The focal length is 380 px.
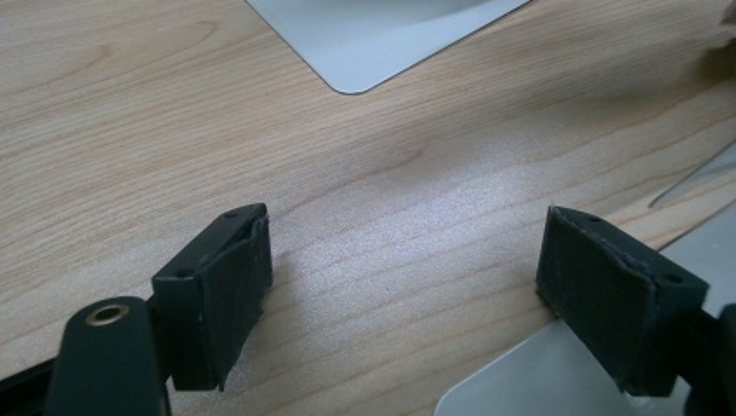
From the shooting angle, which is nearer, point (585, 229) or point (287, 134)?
point (585, 229)

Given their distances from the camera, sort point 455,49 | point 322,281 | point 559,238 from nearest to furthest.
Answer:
point 559,238, point 322,281, point 455,49

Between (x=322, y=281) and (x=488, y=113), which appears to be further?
(x=488, y=113)

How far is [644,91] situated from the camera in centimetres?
13.8

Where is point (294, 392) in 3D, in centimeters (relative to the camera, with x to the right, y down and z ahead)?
(-1.8, 4.4, 9.0)

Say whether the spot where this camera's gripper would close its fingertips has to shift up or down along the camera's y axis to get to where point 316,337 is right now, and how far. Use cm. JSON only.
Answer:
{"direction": "down", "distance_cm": 2.6}

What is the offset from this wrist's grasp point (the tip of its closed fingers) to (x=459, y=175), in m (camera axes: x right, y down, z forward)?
(0.019, -0.018, 0.007)

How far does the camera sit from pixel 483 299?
10.1 centimetres

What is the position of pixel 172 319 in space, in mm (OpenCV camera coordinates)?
(-34, 19, 64)

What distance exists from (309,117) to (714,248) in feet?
0.428

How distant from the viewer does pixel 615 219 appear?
0.370 feet

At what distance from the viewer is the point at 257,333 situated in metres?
0.097

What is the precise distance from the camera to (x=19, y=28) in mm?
154

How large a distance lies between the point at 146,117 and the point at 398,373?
0.390ft

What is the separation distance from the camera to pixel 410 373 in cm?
9.3

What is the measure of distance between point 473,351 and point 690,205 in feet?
0.275

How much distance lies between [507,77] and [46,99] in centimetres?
17.0

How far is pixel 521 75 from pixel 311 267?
0.106 metres

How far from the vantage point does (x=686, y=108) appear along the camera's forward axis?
0.134 m

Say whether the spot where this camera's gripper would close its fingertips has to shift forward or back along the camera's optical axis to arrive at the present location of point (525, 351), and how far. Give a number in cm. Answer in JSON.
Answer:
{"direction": "back", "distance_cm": 1.9}

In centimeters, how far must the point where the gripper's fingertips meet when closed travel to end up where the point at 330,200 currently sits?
2.4

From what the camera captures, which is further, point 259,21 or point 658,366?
point 259,21

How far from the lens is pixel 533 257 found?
107 millimetres

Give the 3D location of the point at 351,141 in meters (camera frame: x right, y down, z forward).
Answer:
(-0.006, -0.023, 0.127)

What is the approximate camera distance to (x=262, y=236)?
87 millimetres

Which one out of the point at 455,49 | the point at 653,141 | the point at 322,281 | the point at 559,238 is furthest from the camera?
the point at 455,49

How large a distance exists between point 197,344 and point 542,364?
8.0 centimetres
